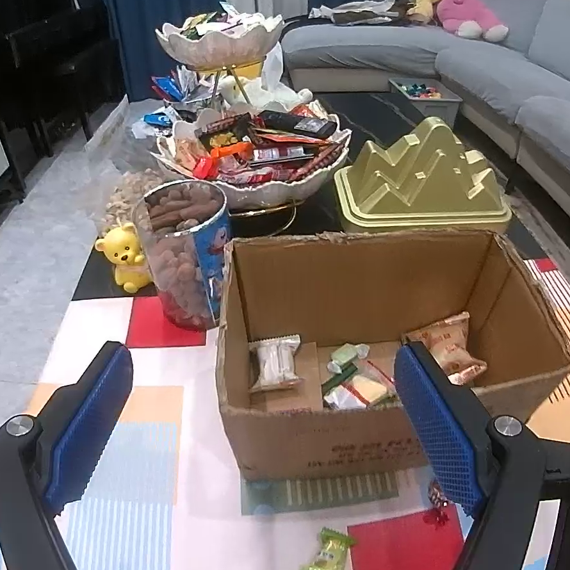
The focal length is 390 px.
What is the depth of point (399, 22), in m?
1.924
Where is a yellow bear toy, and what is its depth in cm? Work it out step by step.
Location: (120, 243)
Edges: (110, 229), (145, 286)
Apparent span = √((145 - 110)² + (286 - 229)²) = 67 px
Real span ≈ 8.5 cm
Distance = focal length · real span / apparent span = 390 · 8.5 / 67 = 49.5 cm
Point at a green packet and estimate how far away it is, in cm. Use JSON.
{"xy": [326, 567], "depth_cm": 22.3}
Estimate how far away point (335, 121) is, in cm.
54.8
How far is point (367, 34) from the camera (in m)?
1.727
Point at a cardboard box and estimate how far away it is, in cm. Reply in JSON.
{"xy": [330, 290], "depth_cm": 34.8}
